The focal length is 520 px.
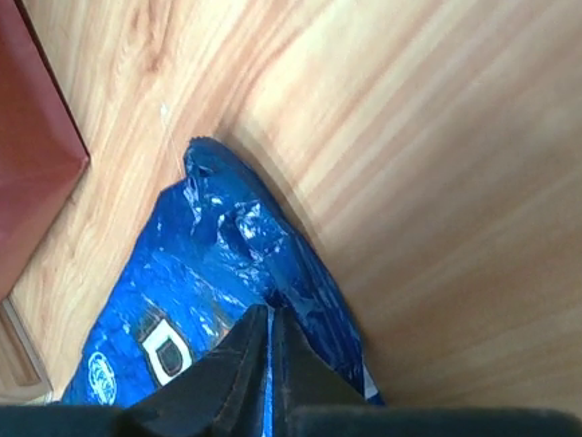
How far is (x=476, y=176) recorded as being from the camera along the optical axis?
95 millimetres

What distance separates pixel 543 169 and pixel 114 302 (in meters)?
0.19

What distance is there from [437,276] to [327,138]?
40 mm

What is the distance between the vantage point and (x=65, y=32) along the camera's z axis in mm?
212

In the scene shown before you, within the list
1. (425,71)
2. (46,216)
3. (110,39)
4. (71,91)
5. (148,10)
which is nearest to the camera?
(425,71)

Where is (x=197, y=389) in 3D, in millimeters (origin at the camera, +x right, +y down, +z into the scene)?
(-15, 28, 85)

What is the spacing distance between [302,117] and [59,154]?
0.465ft

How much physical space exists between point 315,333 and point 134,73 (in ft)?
0.36

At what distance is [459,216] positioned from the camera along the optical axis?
0.329 feet

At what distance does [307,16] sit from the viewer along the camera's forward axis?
4.56 inches

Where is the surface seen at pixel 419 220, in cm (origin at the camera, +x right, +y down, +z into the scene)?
(2.6, 0.1, 10.8)

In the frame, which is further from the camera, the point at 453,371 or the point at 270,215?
the point at 270,215

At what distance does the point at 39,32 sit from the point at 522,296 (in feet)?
0.74

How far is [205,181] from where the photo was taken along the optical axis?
0.15m

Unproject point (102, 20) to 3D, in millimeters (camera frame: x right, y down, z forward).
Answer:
(-66, -69, 186)

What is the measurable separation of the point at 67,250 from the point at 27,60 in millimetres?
109

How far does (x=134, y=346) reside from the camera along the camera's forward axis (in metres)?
0.22

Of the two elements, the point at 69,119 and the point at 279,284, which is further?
the point at 69,119

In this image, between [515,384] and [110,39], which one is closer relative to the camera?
[515,384]

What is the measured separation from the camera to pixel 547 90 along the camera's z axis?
8.3 cm

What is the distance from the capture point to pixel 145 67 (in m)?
0.17

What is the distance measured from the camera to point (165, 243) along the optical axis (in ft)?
0.58

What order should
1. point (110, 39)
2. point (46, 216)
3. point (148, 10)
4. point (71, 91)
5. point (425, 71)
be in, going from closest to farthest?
point (425, 71) → point (148, 10) → point (110, 39) → point (71, 91) → point (46, 216)
